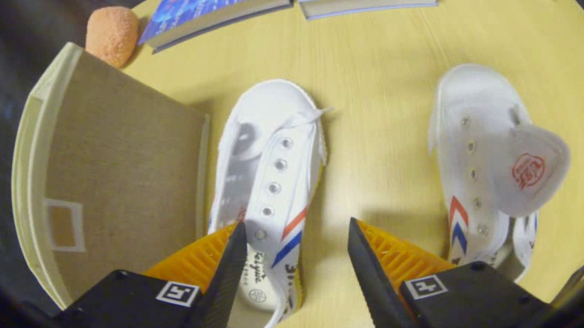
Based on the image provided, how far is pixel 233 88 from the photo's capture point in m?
0.267

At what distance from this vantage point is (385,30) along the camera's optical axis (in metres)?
0.207

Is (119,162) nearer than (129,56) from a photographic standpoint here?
Yes

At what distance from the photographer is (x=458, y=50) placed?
17.7 cm

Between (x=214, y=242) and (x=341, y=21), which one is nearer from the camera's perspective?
(x=214, y=242)

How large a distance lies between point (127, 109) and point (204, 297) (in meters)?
0.167

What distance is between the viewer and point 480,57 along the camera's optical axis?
167 millimetres

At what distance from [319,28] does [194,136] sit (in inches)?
7.82

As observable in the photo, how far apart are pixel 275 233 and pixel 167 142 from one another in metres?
0.141

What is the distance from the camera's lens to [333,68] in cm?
22.5

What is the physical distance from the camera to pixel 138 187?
173 millimetres

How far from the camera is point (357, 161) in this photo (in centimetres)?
20.8

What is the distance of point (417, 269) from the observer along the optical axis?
86 millimetres

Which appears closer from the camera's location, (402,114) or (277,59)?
(402,114)

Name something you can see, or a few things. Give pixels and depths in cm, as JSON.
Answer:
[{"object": "orange sponge", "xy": [113, 33], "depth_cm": 29.7}, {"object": "wooden table", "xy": [381, 81], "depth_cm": 20.5}, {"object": "storage box", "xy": [113, 169], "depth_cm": 14.9}]

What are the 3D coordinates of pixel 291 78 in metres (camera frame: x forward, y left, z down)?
(0.241, 0.001, -0.102)

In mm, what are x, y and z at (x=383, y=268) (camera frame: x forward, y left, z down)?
(92, -38, 53)

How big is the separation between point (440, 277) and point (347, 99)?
7.47 inches
